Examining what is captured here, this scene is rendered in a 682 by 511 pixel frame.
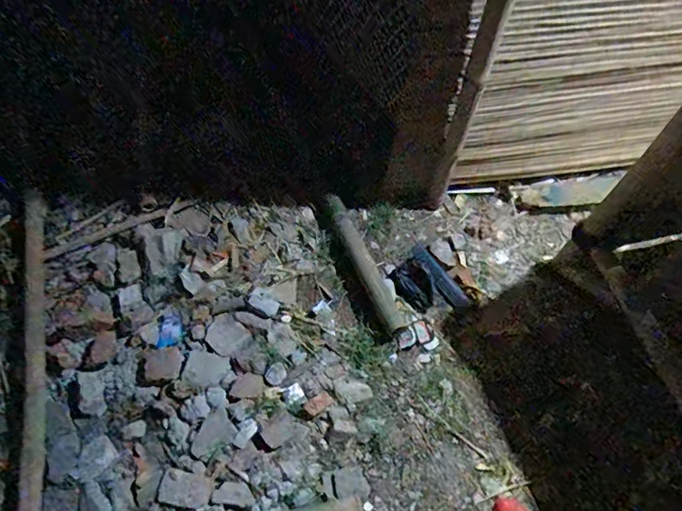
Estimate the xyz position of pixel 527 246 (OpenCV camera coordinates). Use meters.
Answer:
(0.751, -0.036, 1.842)

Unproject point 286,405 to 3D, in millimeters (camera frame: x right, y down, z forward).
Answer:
(-171, 479, 1473)

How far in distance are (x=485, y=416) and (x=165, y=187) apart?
1563 mm

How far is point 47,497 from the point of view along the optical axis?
1.324m

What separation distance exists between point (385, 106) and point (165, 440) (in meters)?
1.325

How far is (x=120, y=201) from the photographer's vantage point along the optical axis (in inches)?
76.42

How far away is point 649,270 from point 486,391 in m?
0.640

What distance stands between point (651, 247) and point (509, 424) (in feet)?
2.350

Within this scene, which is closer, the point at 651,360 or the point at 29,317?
the point at 651,360

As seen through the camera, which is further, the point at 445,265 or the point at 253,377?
the point at 445,265

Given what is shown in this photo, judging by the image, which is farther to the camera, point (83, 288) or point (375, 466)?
point (83, 288)

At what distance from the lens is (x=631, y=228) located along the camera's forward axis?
1459 millimetres

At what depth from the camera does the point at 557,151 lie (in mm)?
1820

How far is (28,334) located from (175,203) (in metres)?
0.687

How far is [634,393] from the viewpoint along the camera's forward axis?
1.384 metres

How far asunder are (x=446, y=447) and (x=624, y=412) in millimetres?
536

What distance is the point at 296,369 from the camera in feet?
5.055

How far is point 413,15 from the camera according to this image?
1323mm

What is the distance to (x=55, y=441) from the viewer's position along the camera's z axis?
1.431 metres

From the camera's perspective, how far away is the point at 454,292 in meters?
1.733

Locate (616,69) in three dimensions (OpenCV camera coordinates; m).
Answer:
(0.933, -0.630, 1.545)
